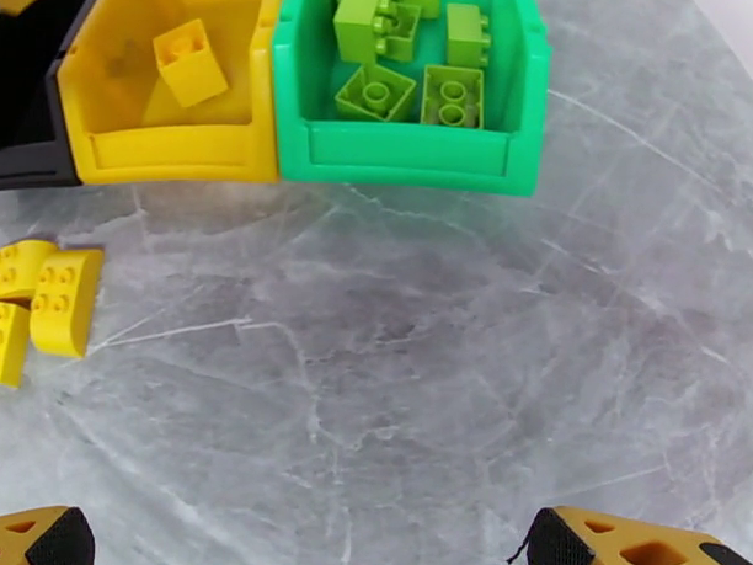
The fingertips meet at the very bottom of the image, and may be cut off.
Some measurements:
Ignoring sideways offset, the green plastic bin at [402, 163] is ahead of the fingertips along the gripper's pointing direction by 168 mm.
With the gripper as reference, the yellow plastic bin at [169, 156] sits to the left.
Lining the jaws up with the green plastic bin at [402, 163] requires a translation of 42 mm right and 31 mm up.
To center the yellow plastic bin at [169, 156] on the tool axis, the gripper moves 71 mm left and 28 mm up.
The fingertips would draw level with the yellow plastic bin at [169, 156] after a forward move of 198 mm.
